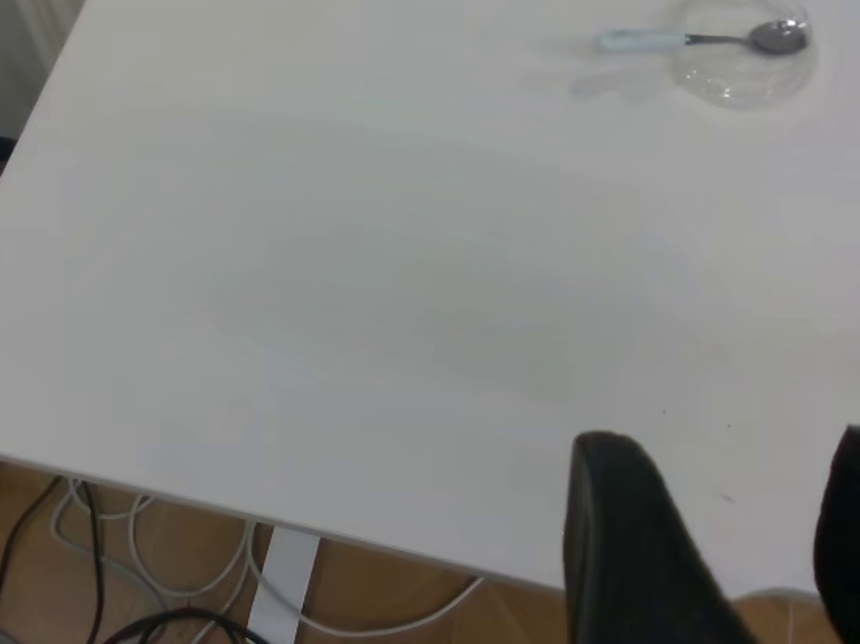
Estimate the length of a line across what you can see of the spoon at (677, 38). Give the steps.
Physical size ≈ 12.3 cm
Endpoints: (598, 38), (807, 38)
Size in the image = 807 - 598 = 209 px
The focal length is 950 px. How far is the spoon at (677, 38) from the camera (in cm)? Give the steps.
Distance = focal length × physical size / size in the image = 950 × 12.3 / 209 = 55.9 cm
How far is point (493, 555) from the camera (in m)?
0.458
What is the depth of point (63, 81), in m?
0.584
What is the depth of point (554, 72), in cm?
57.5
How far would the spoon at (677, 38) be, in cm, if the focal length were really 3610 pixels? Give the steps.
Distance = focal length × physical size / size in the image = 3610 × 12.3 / 209 = 212.5 cm
